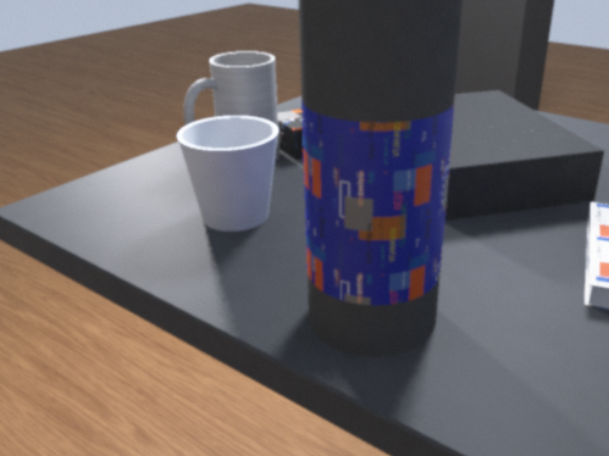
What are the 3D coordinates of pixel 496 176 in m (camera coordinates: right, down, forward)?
(0.168, -0.045, 0.555)

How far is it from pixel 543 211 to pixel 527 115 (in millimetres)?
133

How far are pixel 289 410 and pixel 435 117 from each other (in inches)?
48.78

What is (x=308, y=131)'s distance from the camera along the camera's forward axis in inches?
14.31

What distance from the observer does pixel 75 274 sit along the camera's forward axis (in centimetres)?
54.4

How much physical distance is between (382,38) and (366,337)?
0.183 m

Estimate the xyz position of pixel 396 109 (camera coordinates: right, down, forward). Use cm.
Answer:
(4.7, -6.1, 32.9)

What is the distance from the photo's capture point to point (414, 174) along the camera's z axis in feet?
1.149

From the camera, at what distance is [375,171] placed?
34.6cm

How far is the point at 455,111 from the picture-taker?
67.5 cm

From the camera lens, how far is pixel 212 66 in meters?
0.650

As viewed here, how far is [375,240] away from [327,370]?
0.090m

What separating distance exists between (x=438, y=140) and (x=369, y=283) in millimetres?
93

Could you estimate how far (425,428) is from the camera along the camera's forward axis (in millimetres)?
351

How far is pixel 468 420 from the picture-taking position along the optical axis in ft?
1.165

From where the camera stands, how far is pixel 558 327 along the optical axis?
0.426 meters

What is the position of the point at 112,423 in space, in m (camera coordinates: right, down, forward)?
(-0.429, 0.440, 1.466)

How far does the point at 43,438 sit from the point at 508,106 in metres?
1.241
